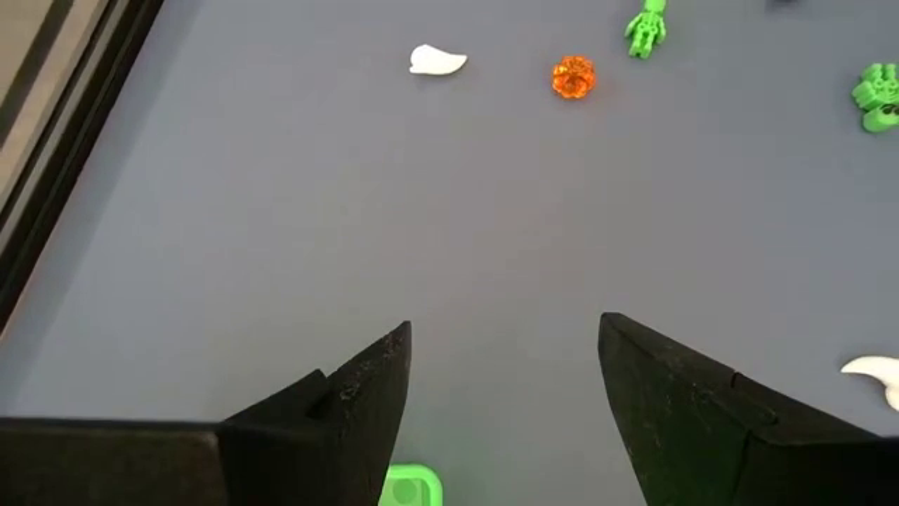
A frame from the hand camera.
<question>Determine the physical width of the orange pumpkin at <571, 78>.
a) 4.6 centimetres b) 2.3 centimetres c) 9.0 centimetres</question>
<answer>b) 2.3 centimetres</answer>
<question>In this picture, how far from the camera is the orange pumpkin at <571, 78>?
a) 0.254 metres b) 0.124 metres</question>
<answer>a) 0.254 metres</answer>
